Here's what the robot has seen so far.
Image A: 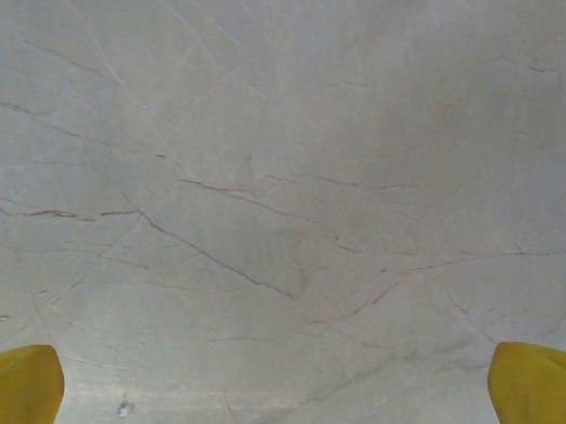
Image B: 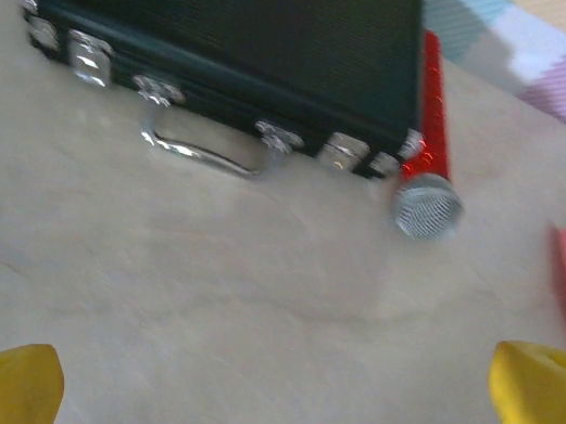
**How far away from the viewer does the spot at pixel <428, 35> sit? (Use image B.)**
~43.1 cm

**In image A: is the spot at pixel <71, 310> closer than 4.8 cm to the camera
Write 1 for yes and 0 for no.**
0

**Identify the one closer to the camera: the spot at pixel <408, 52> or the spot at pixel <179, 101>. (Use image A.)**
the spot at pixel <179, 101>

